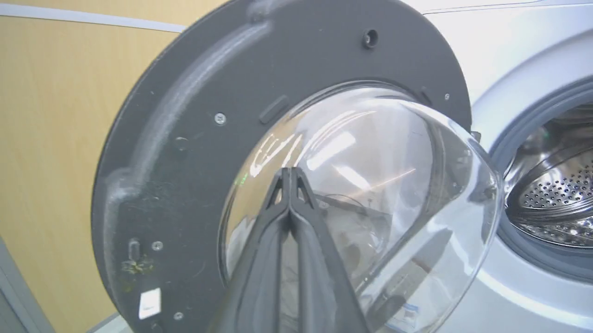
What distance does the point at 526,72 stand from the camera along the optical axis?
0.307 meters

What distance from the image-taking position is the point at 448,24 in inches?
13.00

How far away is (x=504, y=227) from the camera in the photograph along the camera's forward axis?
1.251 feet

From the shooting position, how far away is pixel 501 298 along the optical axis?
15.68 inches

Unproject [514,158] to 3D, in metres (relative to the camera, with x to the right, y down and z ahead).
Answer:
(0.372, -0.007, 0.360)

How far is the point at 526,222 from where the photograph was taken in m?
0.382

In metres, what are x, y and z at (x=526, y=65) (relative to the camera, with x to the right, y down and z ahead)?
(0.339, -0.142, 0.304)

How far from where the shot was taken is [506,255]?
1.285ft

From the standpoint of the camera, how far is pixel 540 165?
35.9cm

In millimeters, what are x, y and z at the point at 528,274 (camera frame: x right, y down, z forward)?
(426, 202, 379)

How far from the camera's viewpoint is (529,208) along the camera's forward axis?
0.378 m

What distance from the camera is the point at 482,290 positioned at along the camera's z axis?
1.352 feet
